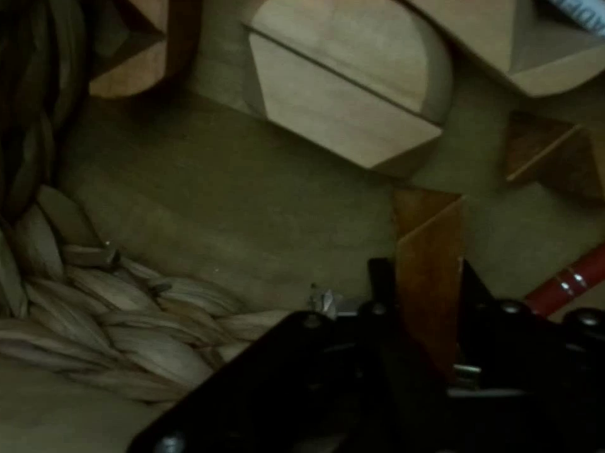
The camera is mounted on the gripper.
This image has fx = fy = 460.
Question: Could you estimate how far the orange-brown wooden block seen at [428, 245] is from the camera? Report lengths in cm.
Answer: The orange-brown wooden block seen at [428, 245] sits about 14.3 cm away.

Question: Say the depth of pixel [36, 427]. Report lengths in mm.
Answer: About 118 mm.

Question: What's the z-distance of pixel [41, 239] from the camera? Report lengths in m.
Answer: Somewhere near 0.164 m.

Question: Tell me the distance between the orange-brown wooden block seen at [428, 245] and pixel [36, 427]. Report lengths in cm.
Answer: It's about 11.6 cm.

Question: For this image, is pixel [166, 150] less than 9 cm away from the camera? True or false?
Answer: false

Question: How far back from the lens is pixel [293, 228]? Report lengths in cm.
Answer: 17.3 cm.

